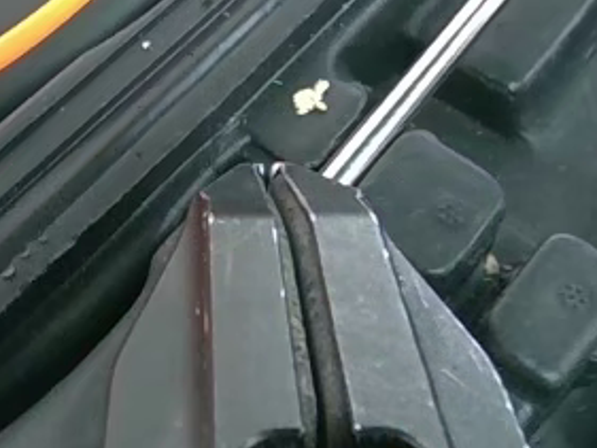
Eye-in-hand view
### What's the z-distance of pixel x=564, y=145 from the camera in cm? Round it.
14

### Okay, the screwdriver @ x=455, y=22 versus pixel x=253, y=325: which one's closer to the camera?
pixel x=253, y=325

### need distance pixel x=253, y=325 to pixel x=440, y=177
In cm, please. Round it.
5

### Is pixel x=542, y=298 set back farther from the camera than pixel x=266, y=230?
Yes

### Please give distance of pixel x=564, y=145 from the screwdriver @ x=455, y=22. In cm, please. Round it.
3

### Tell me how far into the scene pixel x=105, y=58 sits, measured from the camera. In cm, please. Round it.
11

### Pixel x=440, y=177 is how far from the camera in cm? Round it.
11

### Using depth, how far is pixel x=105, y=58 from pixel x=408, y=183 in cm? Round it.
4

